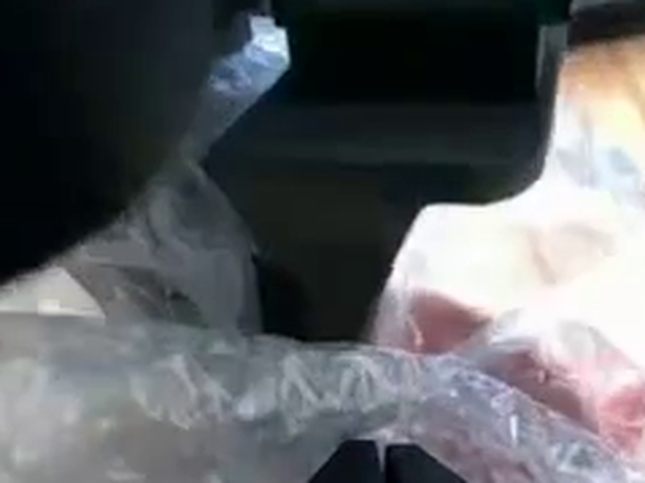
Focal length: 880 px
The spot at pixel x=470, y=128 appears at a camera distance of 8.9 cm.
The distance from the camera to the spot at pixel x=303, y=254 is 10.6 cm.
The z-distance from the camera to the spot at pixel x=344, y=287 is 11.0 cm.
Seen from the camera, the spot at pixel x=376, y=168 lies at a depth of 8.9 cm.
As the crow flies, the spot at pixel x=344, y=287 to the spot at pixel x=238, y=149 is 2.7 cm.
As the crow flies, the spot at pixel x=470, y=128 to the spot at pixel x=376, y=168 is 1.0 cm.
